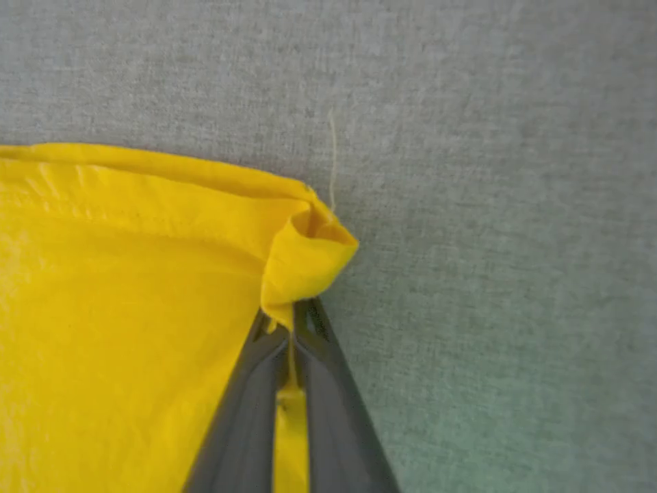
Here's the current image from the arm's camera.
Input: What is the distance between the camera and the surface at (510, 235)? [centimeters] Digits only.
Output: 10.6
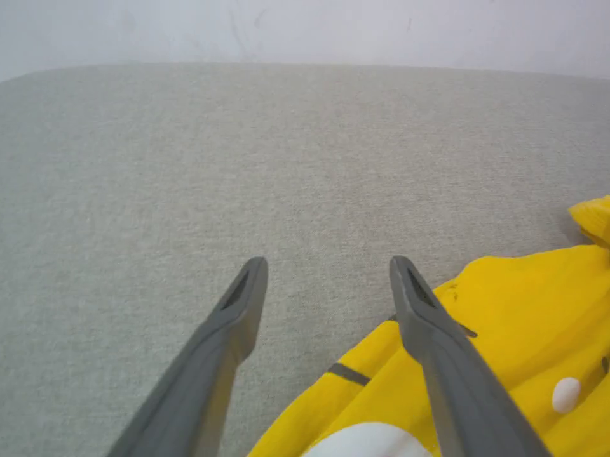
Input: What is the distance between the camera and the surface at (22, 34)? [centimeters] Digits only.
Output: 44.5
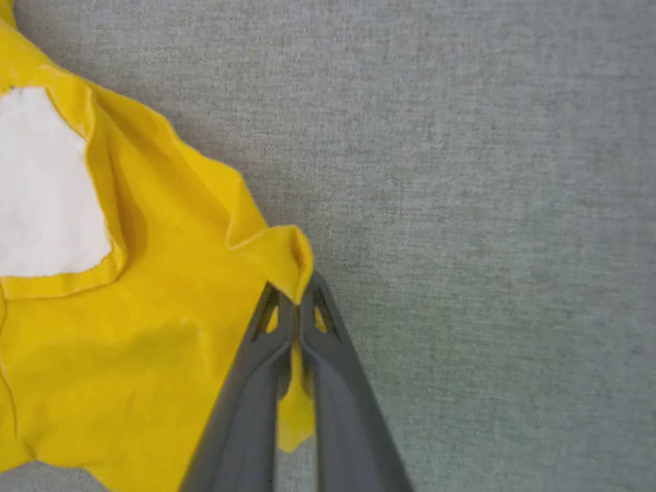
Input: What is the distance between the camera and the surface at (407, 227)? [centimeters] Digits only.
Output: 12.3
